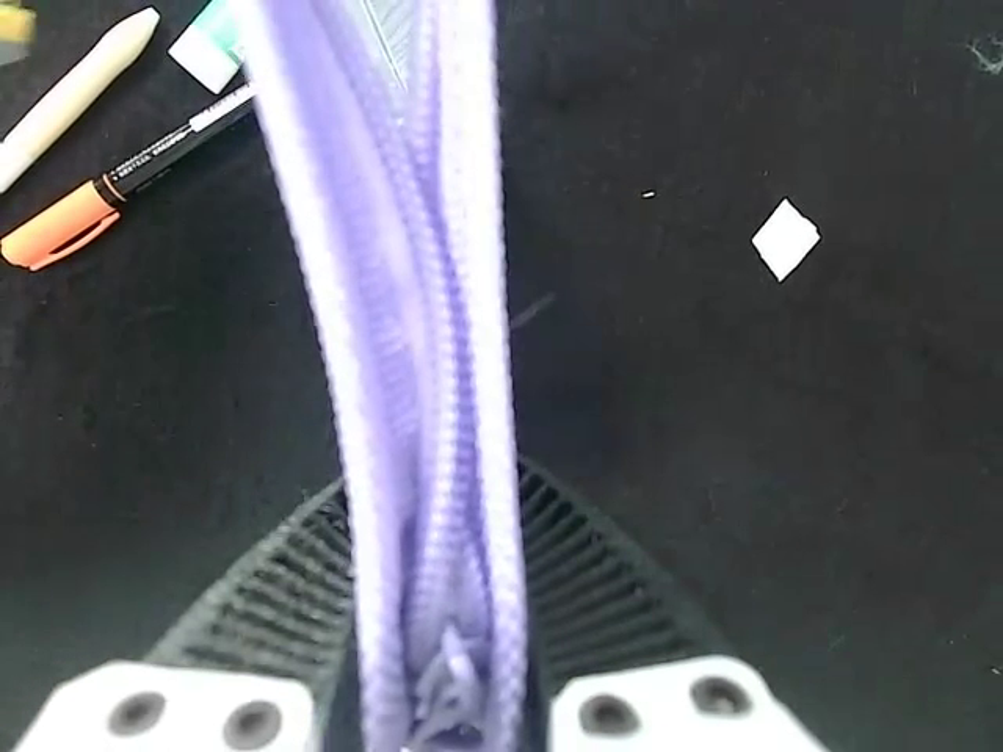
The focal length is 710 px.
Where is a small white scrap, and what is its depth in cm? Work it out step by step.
Location: (784, 238)
Edges: (763, 262), (805, 215)
Size in the image = sqrt((805 - 763)**2 + (262 - 215)**2) = 63 px
Actual size ~ 2.4 cm
Distance = focal length * actual size / size in the image = 710 * 2.4 / 63 = 27.0 cm
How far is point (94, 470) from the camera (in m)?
0.266
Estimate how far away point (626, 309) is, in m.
0.272
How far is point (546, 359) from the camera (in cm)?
27.2
